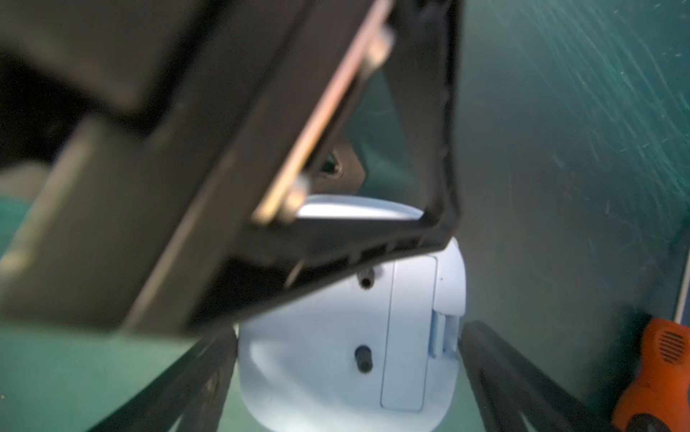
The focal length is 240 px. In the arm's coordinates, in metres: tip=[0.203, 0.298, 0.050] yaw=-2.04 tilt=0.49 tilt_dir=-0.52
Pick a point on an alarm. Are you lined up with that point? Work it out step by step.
Alarm: pixel (335, 355)
Where the gripper would land: (358, 343)
Error right in the image ≈ -0.009 m
Error up in the image ≈ -0.005 m
Image right, in the arm's axes = (cos(yaw), sin(yaw)) = (cos(-2.04), sin(-2.04)) = (-0.452, -0.892)
Image up, in the arm's axes = (-sin(yaw), cos(yaw)) = (0.892, -0.452)
Move = error right · image right + error up · image up = -0.009 · (-0.452, -0.892) + (-0.005) · (0.892, -0.452) = (0.000, 0.010) m
Target = tip + move = (0.203, 0.298) + (0.000, 0.010) = (0.203, 0.308) m
Distance to move = √(0.000² + 0.010²) = 0.010 m
Lined up (within 0.02 m)? 0.010 < 0.02, so yes
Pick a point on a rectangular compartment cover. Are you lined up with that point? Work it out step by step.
Rectangular compartment cover: pixel (408, 337)
Where the gripper would land: (358, 343)
Error right in the image ≈ 0.021 m
Error up in the image ≈ 0.001 m
Image right, in the arm's axes = (cos(yaw), sin(yaw)) = (cos(-2.04), sin(-2.04)) = (-0.452, -0.892)
Image up, in the arm's axes = (-sin(yaw), cos(yaw)) = (0.892, -0.452)
Move = error right · image right + error up · image up = 0.021 · (-0.452, -0.892) + 0.001 · (0.892, -0.452) = (-0.009, -0.019) m
Target = tip + move = (0.203, 0.298) + (-0.009, -0.019) = (0.194, 0.279) m
Distance to move = √((-0.009)² + (-0.019)²) = 0.021 m
Lined up (within 0.02 m)? 0.021 ≥ 0.02, so no
